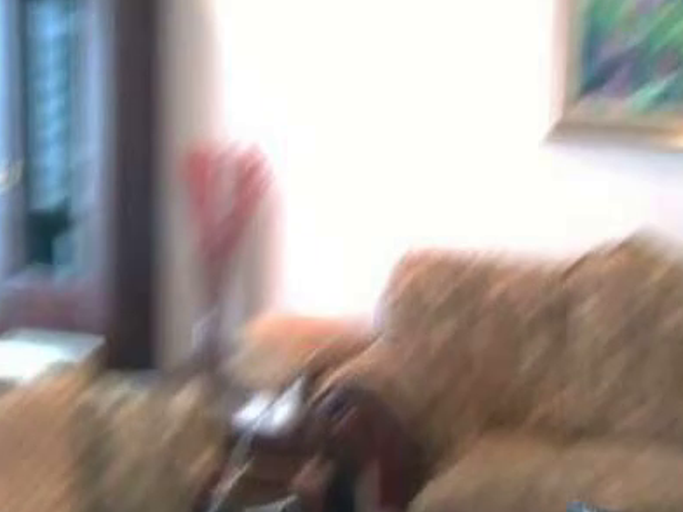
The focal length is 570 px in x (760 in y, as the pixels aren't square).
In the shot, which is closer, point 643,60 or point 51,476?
point 51,476

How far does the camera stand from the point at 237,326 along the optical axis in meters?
2.830

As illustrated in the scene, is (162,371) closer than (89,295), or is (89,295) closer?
(89,295)

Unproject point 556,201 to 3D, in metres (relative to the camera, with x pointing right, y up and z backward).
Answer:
(0.970, 0.187, -2.480)

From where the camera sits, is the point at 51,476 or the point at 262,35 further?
the point at 262,35

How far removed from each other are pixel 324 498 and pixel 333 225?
45.66 inches

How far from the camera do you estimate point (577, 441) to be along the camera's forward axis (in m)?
2.048

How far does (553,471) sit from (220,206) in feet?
5.664

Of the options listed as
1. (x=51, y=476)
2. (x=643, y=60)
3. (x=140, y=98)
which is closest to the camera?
(x=51, y=476)

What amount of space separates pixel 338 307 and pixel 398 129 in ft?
2.227

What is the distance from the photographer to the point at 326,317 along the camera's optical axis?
2455 millimetres

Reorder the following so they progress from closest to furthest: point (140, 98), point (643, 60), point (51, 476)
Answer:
point (51, 476)
point (643, 60)
point (140, 98)

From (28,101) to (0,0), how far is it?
0.314 meters

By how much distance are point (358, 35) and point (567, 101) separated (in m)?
0.971

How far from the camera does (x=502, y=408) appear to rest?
2140 mm

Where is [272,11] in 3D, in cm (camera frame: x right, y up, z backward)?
(-30.7, 84.8, -278.1)

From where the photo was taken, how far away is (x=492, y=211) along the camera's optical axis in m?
2.543

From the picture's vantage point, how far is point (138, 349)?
274.1 cm

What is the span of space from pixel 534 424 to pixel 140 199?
1902 mm

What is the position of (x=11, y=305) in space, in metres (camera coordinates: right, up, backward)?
(-1.421, -0.171, -2.623)

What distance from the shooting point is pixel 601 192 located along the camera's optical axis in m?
2.436

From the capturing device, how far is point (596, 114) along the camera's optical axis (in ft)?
8.009

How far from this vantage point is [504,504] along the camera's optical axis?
5.142 ft
